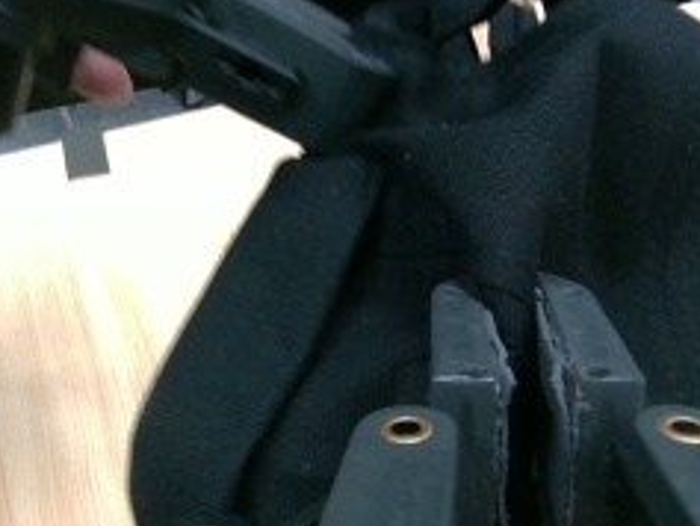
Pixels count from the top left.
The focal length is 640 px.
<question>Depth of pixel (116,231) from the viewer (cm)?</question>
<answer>Close to 32.1 cm.</answer>
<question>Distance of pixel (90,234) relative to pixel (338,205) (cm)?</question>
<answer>Just about 22.0 cm.</answer>
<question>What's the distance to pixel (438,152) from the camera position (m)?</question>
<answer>0.119 m from the camera.</answer>
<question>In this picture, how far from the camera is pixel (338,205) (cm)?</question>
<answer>The camera is 13.3 cm from pixel (338,205).</answer>
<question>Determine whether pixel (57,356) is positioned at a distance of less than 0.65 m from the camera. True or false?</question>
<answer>True.</answer>
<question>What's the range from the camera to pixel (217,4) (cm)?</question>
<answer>About 12.4 cm.</answer>
